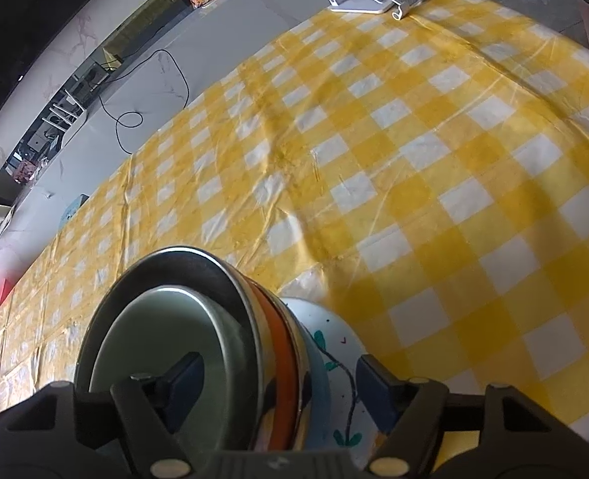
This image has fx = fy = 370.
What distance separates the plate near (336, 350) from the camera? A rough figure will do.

21 centimeters from the camera.

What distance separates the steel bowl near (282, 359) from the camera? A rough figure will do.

11 centimeters from the camera.

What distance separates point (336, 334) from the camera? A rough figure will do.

21 centimeters from the camera.

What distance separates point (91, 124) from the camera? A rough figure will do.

143 centimeters from the camera.

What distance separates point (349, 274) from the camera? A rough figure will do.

25 centimeters from the camera.

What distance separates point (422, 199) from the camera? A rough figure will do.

25 centimeters from the camera.

